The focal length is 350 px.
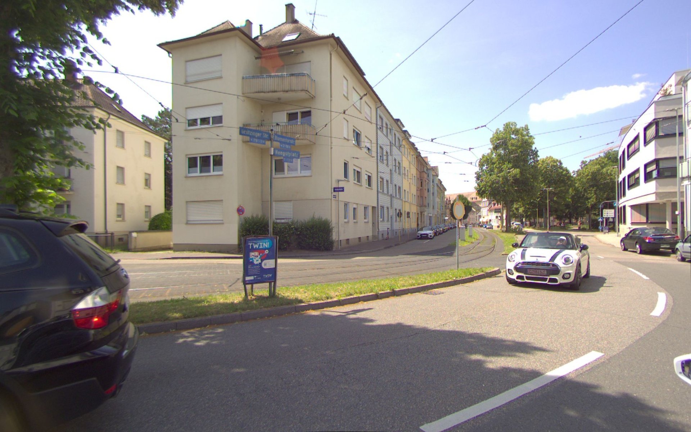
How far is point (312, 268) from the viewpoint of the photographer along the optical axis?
13581mm

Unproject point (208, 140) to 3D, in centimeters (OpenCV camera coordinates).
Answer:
(-909, -485, 2300)

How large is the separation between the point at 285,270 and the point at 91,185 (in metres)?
21.9

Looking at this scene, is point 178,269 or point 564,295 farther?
point 178,269

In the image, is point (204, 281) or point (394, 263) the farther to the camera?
point (394, 263)

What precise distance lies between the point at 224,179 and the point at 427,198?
62387 mm

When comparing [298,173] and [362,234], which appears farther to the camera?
[362,234]

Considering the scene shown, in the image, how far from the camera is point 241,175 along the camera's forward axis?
75.4ft

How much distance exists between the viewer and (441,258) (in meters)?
16.6

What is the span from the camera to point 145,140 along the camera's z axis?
33591 millimetres

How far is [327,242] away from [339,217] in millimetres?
3127

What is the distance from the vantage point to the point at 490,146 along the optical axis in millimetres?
59350

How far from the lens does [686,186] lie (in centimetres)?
2208

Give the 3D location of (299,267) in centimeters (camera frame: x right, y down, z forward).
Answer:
(-188, 182, 1369)

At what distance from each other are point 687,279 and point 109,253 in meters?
13.5

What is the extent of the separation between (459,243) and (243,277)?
23.2 metres

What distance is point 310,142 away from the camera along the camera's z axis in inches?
935

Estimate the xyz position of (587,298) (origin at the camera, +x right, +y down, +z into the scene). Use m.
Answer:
(4.88, 1.57, 7.24)

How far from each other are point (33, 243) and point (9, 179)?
3320 mm

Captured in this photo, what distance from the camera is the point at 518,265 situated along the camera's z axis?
9.39 m

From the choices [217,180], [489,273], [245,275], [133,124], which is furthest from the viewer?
[133,124]

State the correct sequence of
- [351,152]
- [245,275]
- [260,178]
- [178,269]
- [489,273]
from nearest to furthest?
[245,275] < [489,273] < [178,269] < [260,178] < [351,152]

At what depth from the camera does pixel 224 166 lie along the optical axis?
22.6 metres
